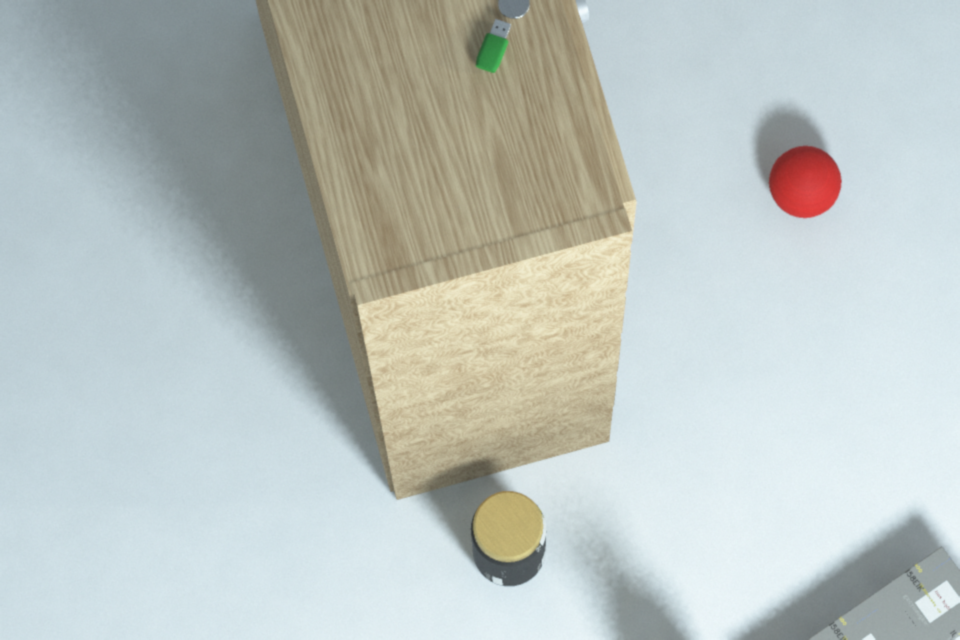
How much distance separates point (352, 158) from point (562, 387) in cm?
43.8

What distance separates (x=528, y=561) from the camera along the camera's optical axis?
270.8 centimetres

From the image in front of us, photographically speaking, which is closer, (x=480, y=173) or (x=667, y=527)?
(x=480, y=173)

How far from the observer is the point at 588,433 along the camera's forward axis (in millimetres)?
2780

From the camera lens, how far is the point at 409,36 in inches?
88.19

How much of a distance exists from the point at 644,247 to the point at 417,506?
0.321 m

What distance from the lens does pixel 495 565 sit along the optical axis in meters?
2.710

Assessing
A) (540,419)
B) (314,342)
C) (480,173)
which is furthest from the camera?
(314,342)

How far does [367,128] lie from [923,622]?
0.791 m

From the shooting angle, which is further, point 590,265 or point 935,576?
point 935,576

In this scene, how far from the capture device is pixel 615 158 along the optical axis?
2.234 meters

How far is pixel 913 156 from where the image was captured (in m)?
2.904

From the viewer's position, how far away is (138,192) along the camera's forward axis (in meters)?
2.907

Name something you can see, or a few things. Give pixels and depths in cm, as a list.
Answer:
- USB stick [493,47]: 222.9 cm

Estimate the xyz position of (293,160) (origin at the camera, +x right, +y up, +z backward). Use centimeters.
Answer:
(-17.4, 14.9, -291.2)

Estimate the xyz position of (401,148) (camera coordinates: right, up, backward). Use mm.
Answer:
(-56, 122, -2218)

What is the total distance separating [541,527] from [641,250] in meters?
0.325

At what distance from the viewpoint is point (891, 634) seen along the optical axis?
8.915 ft
